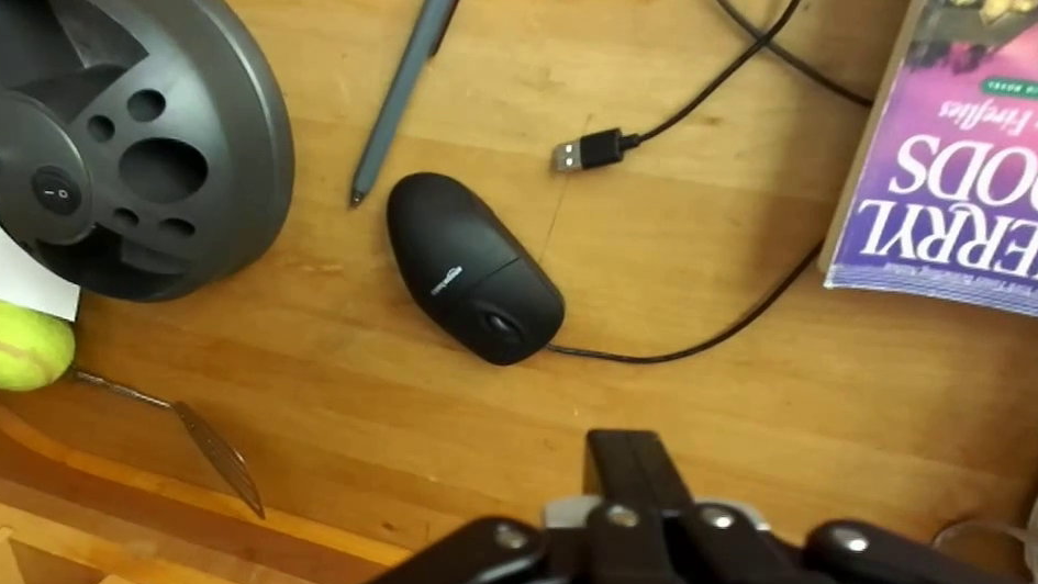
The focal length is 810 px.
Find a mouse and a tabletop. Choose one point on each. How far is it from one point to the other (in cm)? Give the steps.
Mouse: at (471, 264), depth ~ 38.0 cm
Tabletop: at (776, 406), depth ~ 39.2 cm
Offset in the image plane ~ 16.2 cm
Depth offset = 39.2 - 38.0 = 1.2 cm
Straight-line distance = sqrt(offset in the image plane**2 + depth offset**2) = sqrt(16.2**2 + 1.2**2) = 16.2 cm
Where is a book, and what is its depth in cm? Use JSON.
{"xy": [1006, 175], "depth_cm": 27.3}
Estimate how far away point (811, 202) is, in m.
0.337
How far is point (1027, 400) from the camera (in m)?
0.346
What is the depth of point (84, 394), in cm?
58.5
